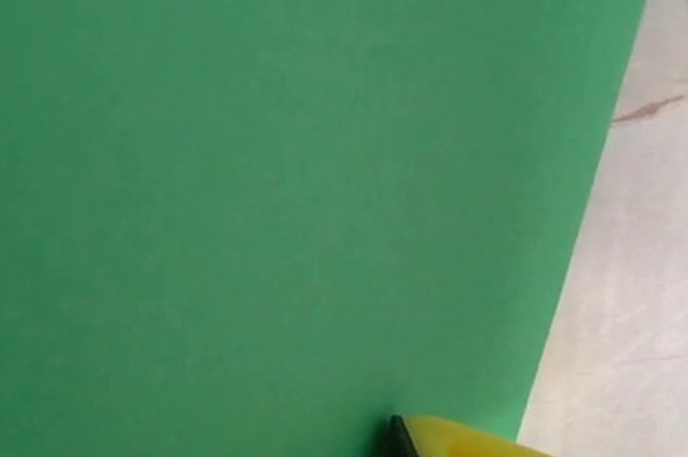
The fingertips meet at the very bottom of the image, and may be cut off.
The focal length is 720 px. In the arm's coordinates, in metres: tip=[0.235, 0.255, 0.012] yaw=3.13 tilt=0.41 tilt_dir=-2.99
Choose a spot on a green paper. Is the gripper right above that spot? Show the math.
Green paper: at (238, 33)
Going straight down, the gripper lands at: (312, 452)
Error right in the image ~ -0.007 m
Error up in the image ~ 0.054 m
Image right, in the arm's axes = (cos(yaw), sin(yaw)) = (cos(3.13), sin(3.13)) = (-1.000, 0.012)
Image up, in the arm's axes = (-sin(yaw), cos(yaw)) = (-0.012, -1.000)
Move = error right * image right + error up * image up = -0.007 * (-1.000, 0.012) + 0.054 * (-0.012, -1.000) = (0.006, -0.054) m
New position = tip + move = (0.235, 0.255) + (0.006, -0.054) = (0.241, 0.201) m
Distance to move = sqrt(0.006**2 + (-0.054)**2) = 0.054 m
Lined up (within 0.02 m)? 0.054 >= 0.02, so no
